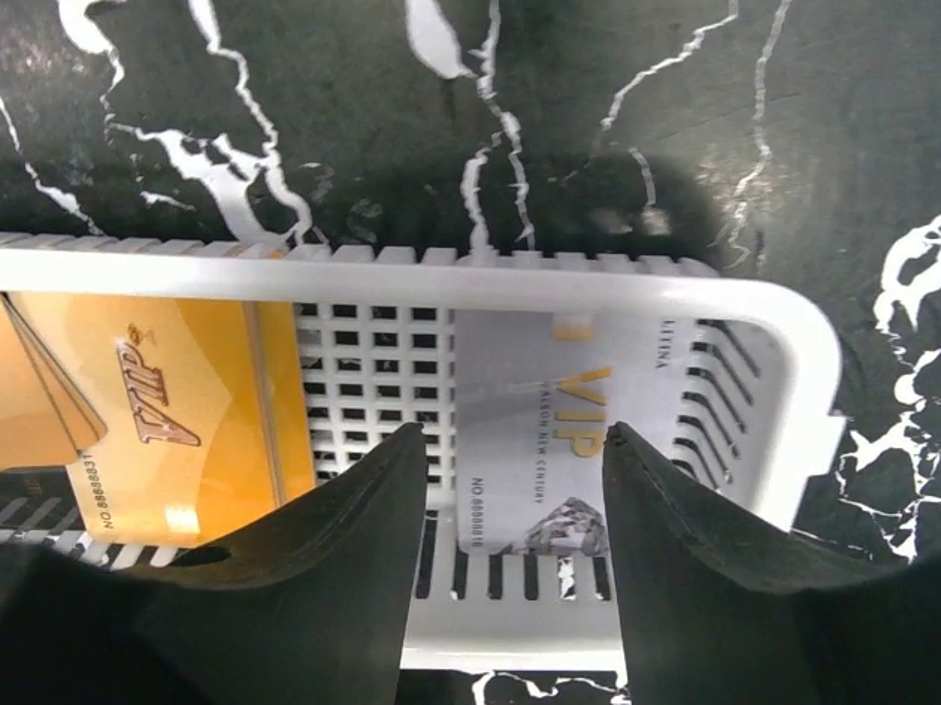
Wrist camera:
Is the whitish VIP card less than 3.3cm away from the gripper tips or not? Answer: Yep.
